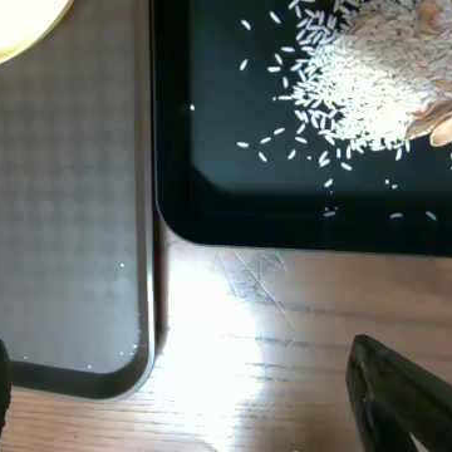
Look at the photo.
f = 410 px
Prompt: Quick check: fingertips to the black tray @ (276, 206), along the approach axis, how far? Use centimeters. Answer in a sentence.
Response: Ignoring sideways offset, the black tray @ (276, 206) is ahead of the fingertips along the gripper's pointing direction by 14.8 centimeters.

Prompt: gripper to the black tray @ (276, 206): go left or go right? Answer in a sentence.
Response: To reach the black tray @ (276, 206), the hand has to go right.

